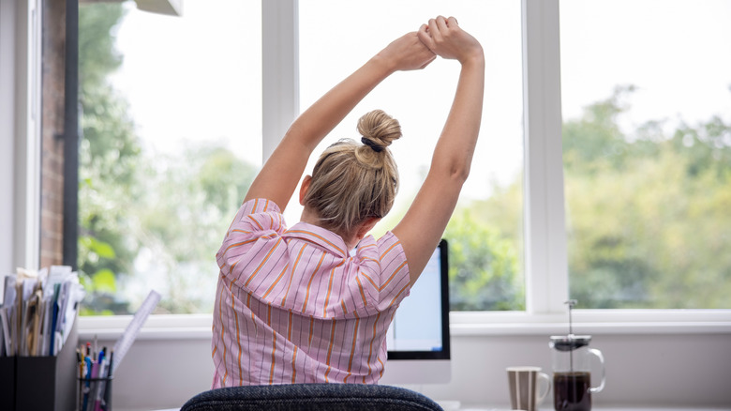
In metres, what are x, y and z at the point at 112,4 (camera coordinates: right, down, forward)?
(-0.91, -0.73, 2.59)

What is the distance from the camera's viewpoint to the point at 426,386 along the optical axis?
222cm

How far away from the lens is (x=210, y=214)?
8.14 feet

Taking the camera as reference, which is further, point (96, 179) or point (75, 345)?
point (96, 179)

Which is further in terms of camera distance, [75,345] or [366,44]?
[366,44]

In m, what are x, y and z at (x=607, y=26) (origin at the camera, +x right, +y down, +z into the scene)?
(0.83, -0.61, 2.47)

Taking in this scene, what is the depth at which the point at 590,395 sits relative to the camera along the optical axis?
200cm

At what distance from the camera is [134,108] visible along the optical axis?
100 inches

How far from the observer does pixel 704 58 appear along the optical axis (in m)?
2.46

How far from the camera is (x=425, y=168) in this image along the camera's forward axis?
2.44m

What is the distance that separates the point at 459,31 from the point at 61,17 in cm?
188

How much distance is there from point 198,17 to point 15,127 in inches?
28.8

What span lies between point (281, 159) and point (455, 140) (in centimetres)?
32

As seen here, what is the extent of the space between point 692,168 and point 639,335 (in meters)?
0.61

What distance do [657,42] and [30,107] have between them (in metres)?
2.16

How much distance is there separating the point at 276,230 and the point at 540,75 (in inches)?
62.2

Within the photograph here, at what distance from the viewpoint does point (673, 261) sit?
2.38 metres

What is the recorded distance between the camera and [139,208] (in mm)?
2514

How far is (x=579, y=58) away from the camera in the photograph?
8.05 feet

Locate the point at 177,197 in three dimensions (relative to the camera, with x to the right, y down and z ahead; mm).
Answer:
(-655, -28, 2504)
